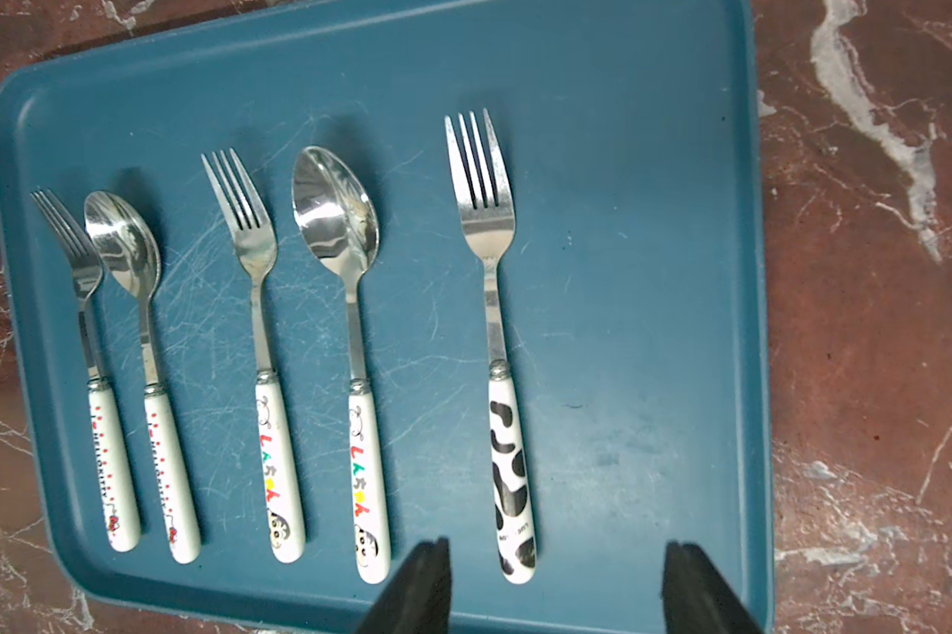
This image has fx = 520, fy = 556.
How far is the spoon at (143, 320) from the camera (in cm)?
24.6
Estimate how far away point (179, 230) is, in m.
0.26
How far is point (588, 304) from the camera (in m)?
0.21
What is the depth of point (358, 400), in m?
0.23
